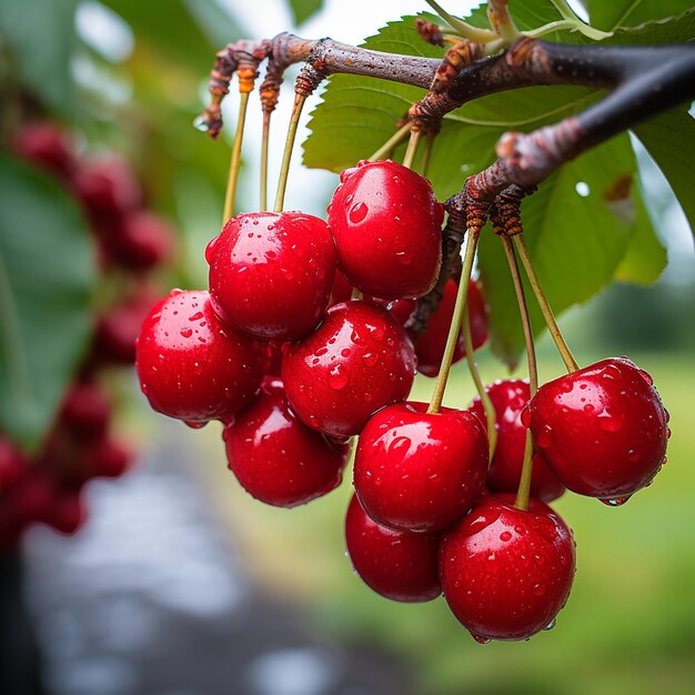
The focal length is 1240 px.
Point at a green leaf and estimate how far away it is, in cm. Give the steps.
Location: (563, 242)
Edges: (492, 346), (627, 138)
Size in pixels = sqrt((627 - 492)^2 + (346 - 138)^2) = 248 px
Real size ≈ 5.3 cm
Distance from the camera = focal length * real size / size in pixels = 1240 * 5.3 / 248 = 26.5 cm
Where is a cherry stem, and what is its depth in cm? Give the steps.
Location: (531, 370)
Edges: (504, 234), (526, 510)
Size in pixels = sqrt((526 - 504)^2 + (510 - 234)^2) = 277 px
Real size ≈ 4.6 cm
Distance from the camera = focal length * real size / size in pixels = 1240 * 4.6 / 277 = 20.6 cm
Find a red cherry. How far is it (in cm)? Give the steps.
Location: (507, 568)
Edges: (476, 638), (537, 501)
Size in pixels = sqrt((537 - 476)^2 + (638 - 501)^2) = 150 px
Real size ≈ 2.4 cm
Distance from the camera = focal length * real size / size in pixels = 1240 * 2.4 / 150 = 19.8 cm
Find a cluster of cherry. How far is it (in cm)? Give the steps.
Location: (363, 388)
Edges: (208, 259), (572, 543)
Size in pixels = sqrt((572 - 208)^2 + (543 - 259)^2) = 462 px
Real size ≈ 7.5 cm
Distance from the camera = focal length * real size / size in pixels = 1240 * 7.5 / 462 = 20.1 cm
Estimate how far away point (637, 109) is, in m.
0.162
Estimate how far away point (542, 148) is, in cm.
16.5
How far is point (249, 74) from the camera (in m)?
0.226
